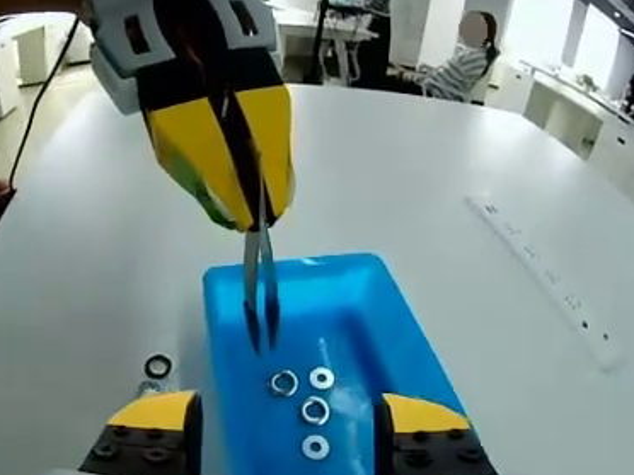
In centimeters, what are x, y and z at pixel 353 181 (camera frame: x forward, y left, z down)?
(43.9, -4.5, -6.9)

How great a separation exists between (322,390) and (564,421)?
20.4 centimetres

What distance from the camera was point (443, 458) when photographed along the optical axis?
0.07 metres

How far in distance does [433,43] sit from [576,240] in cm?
421.4

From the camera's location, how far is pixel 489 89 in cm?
350.3

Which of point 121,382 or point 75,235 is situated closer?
point 121,382

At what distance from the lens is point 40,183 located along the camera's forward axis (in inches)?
13.46

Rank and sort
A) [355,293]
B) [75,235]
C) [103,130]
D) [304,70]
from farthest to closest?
[304,70] > [103,130] > [75,235] > [355,293]

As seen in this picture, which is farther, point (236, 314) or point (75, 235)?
point (75, 235)

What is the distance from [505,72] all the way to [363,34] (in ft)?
5.52

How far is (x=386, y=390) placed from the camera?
221mm

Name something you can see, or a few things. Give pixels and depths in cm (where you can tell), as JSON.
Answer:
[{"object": "metal tweezers", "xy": [253, 276]}, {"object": "white power strip", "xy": [546, 280], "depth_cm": 34.6}]

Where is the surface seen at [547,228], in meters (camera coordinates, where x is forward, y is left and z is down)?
(0.435, -0.328, -0.012)

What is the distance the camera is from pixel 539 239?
1.345ft

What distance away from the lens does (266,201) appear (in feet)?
0.38

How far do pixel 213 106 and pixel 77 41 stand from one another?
475.9 cm

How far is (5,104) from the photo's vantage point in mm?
2162

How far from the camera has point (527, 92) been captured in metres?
2.51
